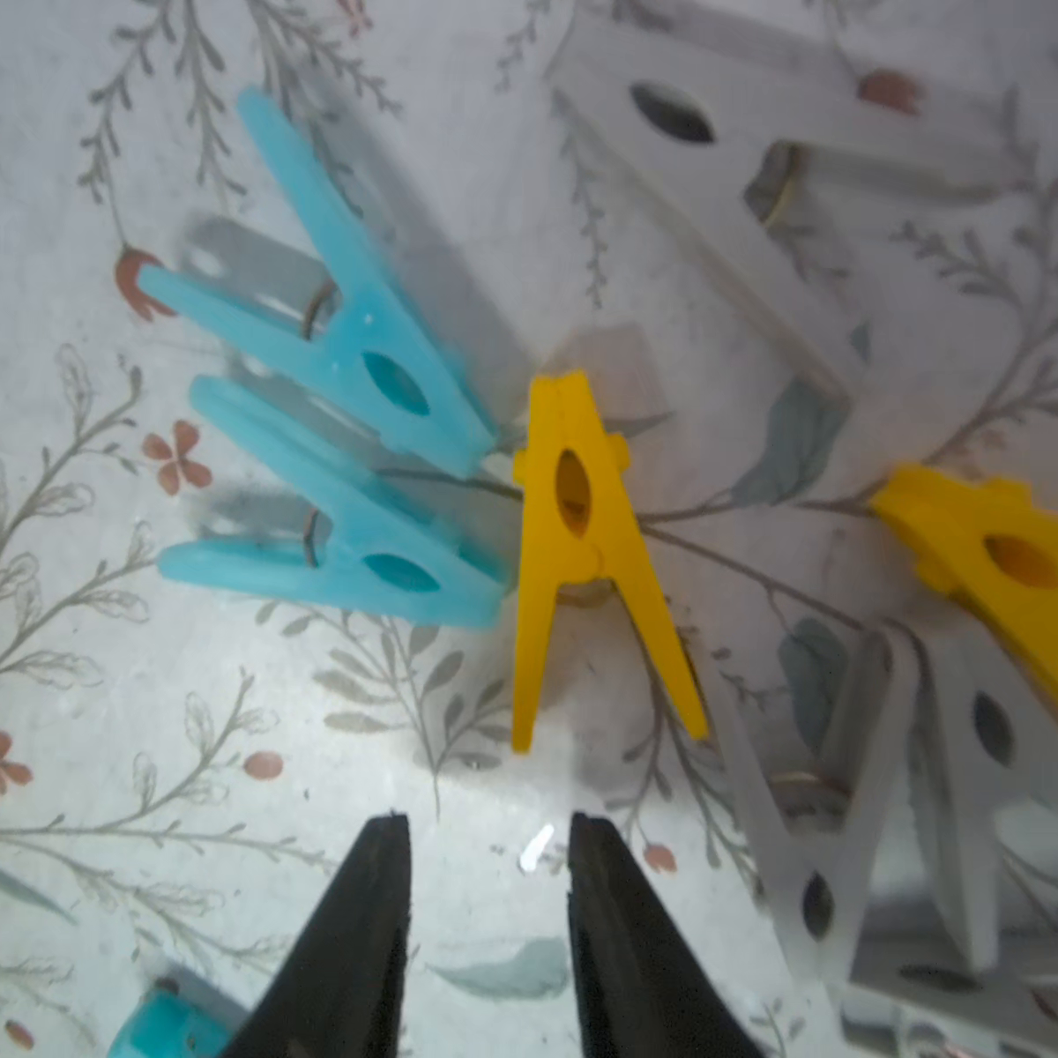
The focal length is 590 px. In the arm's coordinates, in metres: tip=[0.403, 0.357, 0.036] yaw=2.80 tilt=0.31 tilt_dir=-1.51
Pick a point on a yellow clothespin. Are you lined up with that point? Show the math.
Yellow clothespin: at (1014, 560)
Going straight down, the gripper lands at: (499, 799)
Gap right in the image ≈ 0.072 m
Gap up in the image ≈ 0.047 m
Image right, in the arm's axes = (cos(yaw), sin(yaw)) = (cos(2.80), sin(2.80)) = (-0.942, 0.335)
Image up, in the arm's axes = (-sin(yaw), cos(yaw)) = (-0.335, -0.942)
Move = gap right × image right + gap up × image up = 0.072 × (-0.942, 0.335) + 0.047 × (-0.335, -0.942) = (-0.084, -0.020) m
Goal = tip + move = (0.403, 0.357) + (-0.084, -0.020) = (0.319, 0.337) m
Length of the move = √((-0.084)² + (-0.020)²) = 0.086 m
Lined up (within 0.02 m)? 0.086 ≥ 0.02, so no
